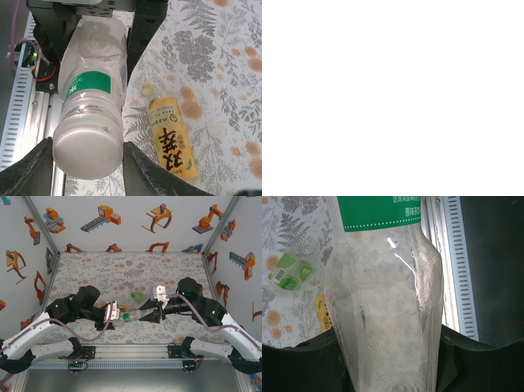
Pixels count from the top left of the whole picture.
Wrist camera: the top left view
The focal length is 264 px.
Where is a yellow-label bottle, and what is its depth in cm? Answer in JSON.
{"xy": [172, 136], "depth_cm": 47.2}
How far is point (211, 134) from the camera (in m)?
0.545
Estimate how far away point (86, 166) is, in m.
0.144
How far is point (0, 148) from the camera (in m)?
0.512
